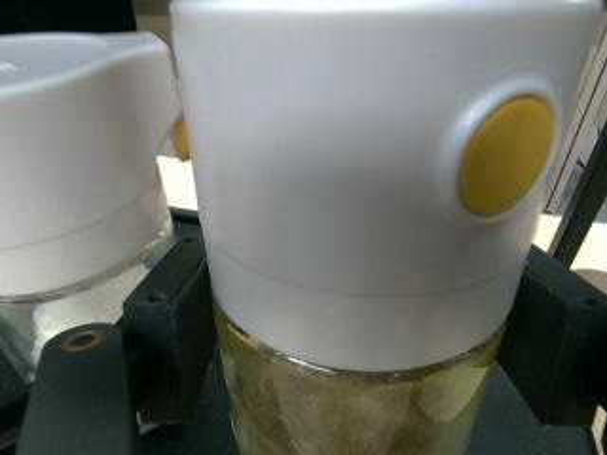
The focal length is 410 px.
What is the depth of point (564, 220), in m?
0.201
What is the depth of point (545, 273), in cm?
7.3
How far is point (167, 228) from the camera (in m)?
0.113
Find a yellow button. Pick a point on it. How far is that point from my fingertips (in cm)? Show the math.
Where the fingertips would meet: pixel (343, 251), depth ≈ 11.2 cm
Yellow button: pixel (511, 143), depth ≈ 3.7 cm
Forward = object depth - fingertip depth = 3.7 - 11.2 = -7.5 cm
Right of the fingertips ≈ 0.9 cm
Down from the fingertips ≈ -1.4 cm
Straight-line distance = √(forward² + right² + down²) = √((-7.5)² + 0.9² + (-1.4)²) = 7.7 cm
